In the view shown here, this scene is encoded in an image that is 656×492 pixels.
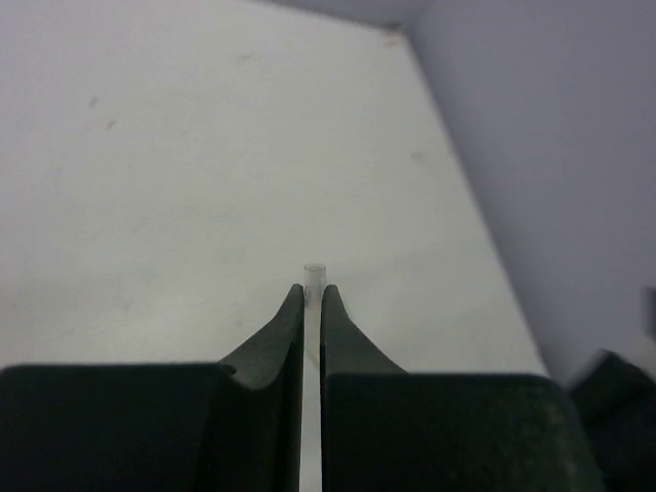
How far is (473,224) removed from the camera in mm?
627

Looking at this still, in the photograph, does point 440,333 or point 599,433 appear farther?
point 440,333

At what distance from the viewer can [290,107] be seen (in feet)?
1.66

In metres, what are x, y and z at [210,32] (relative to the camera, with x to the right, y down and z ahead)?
(-0.150, -0.263, 0.480)

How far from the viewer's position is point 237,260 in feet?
1.31

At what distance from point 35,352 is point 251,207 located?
0.741 feet

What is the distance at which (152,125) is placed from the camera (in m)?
0.40

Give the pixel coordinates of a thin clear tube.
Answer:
[315,273]

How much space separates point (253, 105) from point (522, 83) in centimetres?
44.7

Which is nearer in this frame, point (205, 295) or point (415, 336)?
point (205, 295)

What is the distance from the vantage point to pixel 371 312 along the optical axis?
0.47 meters

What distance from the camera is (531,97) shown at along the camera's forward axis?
2.088ft

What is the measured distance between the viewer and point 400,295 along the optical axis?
1.639 feet

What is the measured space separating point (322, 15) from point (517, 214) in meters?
0.45

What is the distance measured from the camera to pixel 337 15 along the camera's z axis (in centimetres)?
65.3

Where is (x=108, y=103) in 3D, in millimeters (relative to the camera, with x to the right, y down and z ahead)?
(-220, -142, 384)

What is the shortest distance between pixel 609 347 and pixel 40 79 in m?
0.79

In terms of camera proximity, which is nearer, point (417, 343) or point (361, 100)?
point (417, 343)
